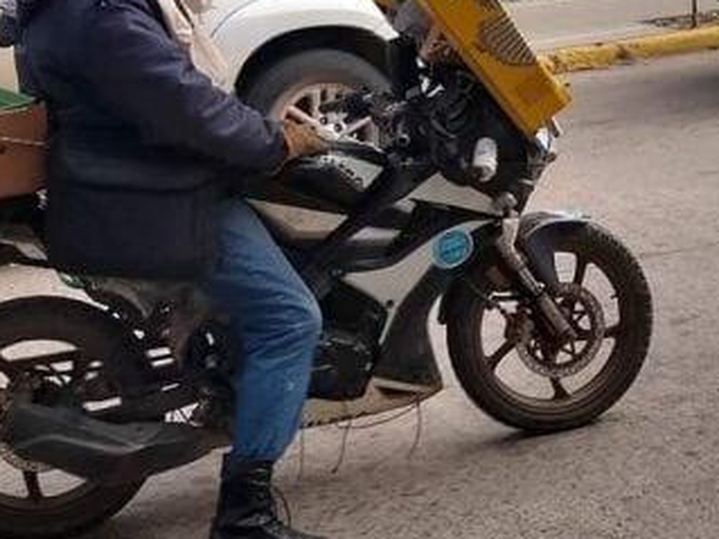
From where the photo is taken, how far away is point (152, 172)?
3.33 meters

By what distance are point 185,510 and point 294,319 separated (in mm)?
836

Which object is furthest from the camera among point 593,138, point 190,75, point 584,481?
point 593,138

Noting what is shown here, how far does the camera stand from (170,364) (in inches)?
146

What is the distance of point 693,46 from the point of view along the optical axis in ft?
36.2

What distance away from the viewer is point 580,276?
4216 mm

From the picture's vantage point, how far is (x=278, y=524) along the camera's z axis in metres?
3.61

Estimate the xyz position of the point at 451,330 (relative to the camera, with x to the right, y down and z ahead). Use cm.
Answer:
(26, 17, 409)

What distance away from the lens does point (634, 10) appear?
1256 cm

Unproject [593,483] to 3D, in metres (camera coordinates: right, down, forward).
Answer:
(0.62, 0.57, 3.94)

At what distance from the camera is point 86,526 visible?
12.6ft

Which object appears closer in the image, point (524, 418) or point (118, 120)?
point (118, 120)

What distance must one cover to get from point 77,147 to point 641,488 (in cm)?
171

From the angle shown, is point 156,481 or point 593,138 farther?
point 593,138

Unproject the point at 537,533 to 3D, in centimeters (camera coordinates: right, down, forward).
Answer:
(44, 65, 369)

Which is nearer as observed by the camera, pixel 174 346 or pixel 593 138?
pixel 174 346

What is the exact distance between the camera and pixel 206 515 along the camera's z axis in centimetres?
399

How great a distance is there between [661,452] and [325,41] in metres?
3.40

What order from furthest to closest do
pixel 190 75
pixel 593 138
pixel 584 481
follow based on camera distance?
pixel 593 138, pixel 584 481, pixel 190 75

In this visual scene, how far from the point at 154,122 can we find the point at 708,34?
8.55 meters

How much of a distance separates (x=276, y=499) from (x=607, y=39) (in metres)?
8.04

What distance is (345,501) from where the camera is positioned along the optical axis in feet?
13.1

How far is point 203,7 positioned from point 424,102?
25.8 inches
